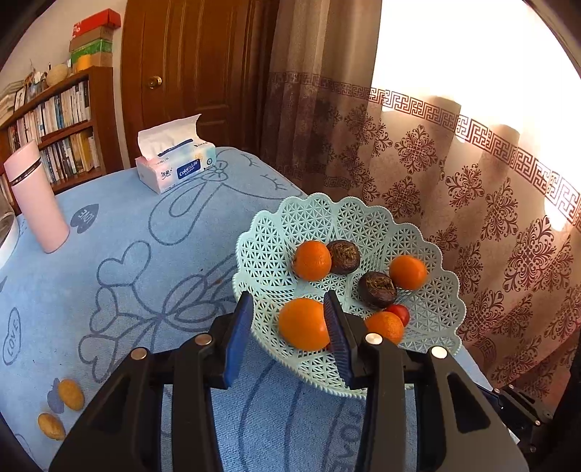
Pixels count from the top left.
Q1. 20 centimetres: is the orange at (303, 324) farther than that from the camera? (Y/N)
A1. N

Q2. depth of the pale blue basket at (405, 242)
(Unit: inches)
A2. roughly 9.3 inches

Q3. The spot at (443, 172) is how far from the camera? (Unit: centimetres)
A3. roughly 37.2 centimetres

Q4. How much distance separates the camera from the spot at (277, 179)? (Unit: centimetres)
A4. roughly 37.4 centimetres

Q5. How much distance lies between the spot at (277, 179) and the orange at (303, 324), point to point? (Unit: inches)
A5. roughly 11.3 inches

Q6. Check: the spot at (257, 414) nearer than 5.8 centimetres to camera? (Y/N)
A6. N

